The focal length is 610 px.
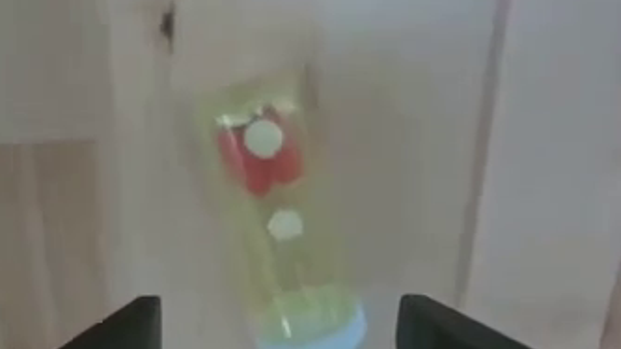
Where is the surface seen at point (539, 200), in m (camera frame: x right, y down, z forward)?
(0.059, 0.007, 0.167)

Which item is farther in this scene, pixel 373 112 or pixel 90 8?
pixel 373 112

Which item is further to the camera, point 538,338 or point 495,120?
point 538,338

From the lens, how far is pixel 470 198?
0.162m

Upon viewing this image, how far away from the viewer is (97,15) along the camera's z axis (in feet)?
0.418

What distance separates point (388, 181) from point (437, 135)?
0.053ft

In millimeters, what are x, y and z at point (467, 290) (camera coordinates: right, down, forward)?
(42, 32, 171)

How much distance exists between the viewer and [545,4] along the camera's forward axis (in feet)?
0.496

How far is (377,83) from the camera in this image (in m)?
0.147

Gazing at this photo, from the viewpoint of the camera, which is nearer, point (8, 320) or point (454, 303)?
point (8, 320)

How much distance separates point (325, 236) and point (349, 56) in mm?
45

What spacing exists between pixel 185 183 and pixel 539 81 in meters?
0.089

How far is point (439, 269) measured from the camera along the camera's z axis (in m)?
0.167

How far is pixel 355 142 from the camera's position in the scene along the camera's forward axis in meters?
0.150

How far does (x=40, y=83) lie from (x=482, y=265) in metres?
0.122

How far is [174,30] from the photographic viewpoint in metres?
0.132

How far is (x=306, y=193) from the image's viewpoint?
15.1 centimetres

